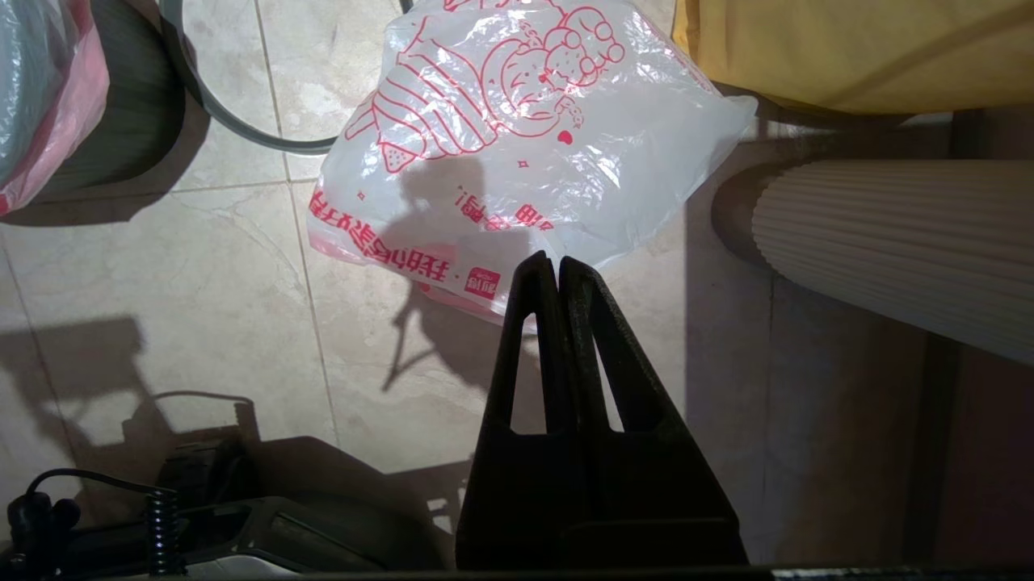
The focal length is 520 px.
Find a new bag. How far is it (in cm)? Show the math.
Pixel: (525, 145)
Opposite edges: (378, 81), (669, 220)
Size in pixels = √((669 − 378)² + (220 − 81)²) = 322 px
Actual size ≈ 33.4 cm
Depth = focal length × actual size / size in pixels = 520 × 33.4 / 322 = 53.9 cm
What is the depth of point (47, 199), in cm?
56.1
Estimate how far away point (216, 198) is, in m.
0.586
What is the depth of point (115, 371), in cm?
61.4
